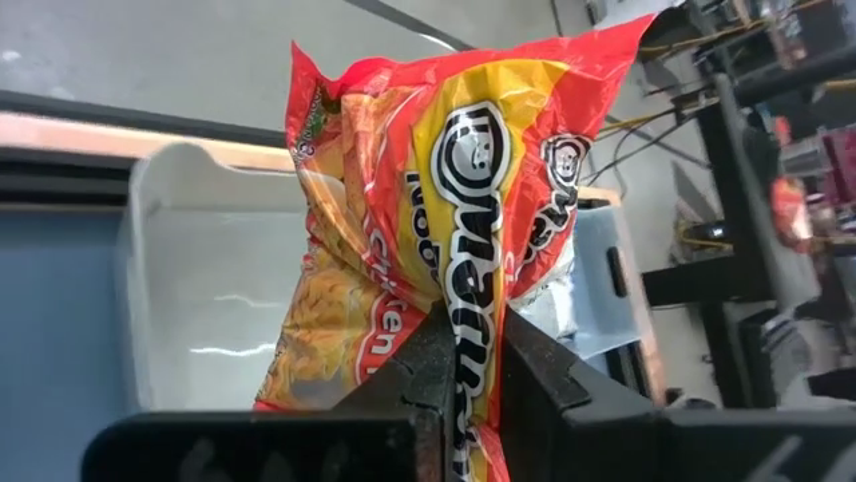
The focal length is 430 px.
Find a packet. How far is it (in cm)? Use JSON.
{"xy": [442, 241], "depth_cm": 8.5}
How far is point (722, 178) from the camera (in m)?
0.82
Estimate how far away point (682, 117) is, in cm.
93.0
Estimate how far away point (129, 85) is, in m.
0.97
